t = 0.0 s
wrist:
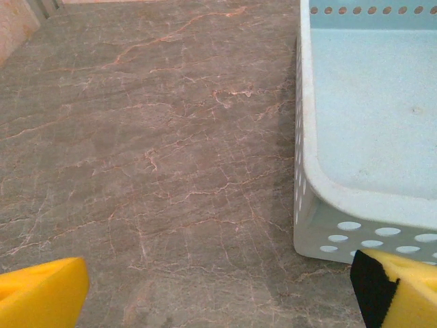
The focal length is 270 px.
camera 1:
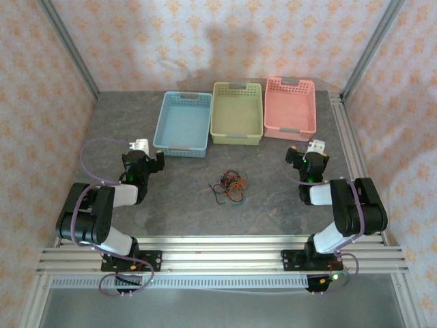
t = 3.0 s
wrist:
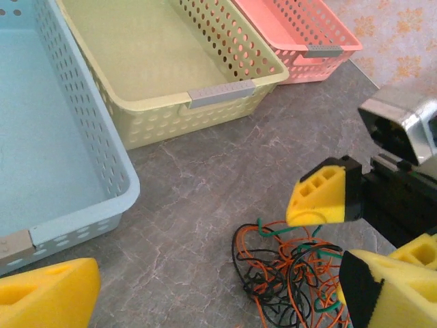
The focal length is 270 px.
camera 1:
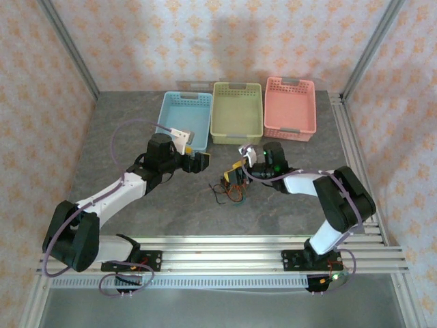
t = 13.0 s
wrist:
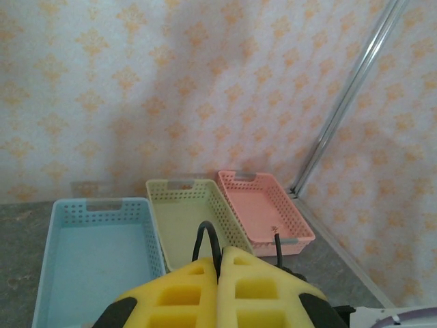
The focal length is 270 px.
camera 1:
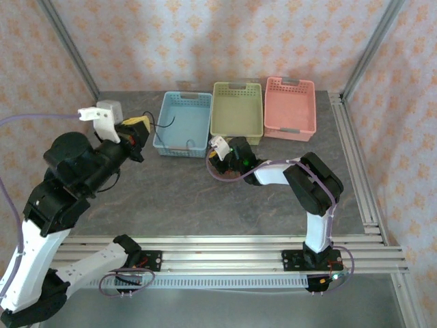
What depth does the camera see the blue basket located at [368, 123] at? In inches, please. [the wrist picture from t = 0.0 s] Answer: roughly 8 inches
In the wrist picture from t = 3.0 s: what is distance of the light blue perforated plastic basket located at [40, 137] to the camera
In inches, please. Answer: roughly 10 inches
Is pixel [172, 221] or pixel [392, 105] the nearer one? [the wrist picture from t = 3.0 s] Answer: pixel [392, 105]
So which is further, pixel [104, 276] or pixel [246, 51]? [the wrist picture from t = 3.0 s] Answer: pixel [246, 51]
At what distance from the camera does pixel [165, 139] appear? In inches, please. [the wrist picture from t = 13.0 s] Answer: roughly 29 inches
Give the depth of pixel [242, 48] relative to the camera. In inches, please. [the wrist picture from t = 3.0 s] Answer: roughly 14 inches
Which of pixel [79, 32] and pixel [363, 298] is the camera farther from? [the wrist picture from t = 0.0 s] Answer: pixel [79, 32]
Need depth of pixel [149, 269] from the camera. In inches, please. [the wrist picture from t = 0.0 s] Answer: roughly 6 inches
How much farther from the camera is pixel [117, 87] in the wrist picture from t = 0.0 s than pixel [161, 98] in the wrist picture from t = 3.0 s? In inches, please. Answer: 2 inches
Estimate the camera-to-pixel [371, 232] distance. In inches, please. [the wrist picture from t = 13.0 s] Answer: roughly 33 inches
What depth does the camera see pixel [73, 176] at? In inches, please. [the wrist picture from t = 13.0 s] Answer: roughly 27 inches
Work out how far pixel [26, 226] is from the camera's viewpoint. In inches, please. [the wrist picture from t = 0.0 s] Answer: roughly 7 inches
